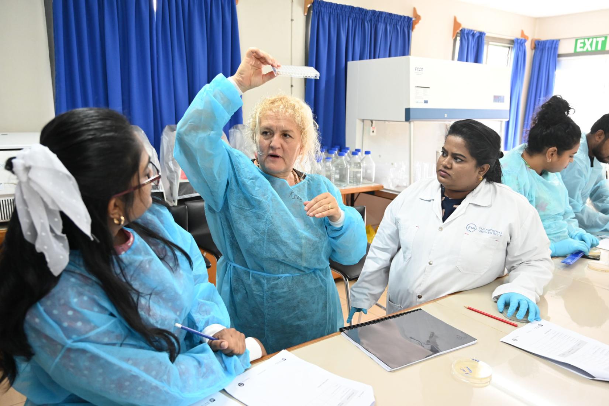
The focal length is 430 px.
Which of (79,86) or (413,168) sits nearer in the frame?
(79,86)

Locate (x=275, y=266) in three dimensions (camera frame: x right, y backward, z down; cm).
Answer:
(-10, -142, 21)

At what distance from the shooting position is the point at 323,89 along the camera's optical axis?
12.2ft

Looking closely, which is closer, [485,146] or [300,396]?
[300,396]

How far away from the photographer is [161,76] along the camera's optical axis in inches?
111

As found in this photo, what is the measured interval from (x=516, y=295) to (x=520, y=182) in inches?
33.4

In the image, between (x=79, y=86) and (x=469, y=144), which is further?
(x=79, y=86)

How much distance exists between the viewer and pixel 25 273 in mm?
688

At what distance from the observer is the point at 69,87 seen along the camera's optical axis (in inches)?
100

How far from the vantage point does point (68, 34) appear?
97.5 inches

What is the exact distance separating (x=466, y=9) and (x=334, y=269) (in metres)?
3.87

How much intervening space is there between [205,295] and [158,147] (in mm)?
2070

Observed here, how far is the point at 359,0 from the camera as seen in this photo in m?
3.81

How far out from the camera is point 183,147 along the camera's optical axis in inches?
50.2

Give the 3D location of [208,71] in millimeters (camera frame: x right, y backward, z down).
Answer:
(-700, -3109, -958)

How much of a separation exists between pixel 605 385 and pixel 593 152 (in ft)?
6.67

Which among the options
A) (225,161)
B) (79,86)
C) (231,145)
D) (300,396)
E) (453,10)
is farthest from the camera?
(453,10)

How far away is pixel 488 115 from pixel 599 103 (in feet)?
7.94

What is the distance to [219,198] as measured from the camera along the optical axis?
137 cm

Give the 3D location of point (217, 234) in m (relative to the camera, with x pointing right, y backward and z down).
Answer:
(-0.30, -1.47, 0.11)

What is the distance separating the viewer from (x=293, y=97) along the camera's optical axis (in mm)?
1533

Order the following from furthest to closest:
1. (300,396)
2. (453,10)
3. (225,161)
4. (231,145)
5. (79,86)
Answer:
1. (453,10)
2. (231,145)
3. (79,86)
4. (225,161)
5. (300,396)

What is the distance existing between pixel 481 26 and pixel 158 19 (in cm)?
376
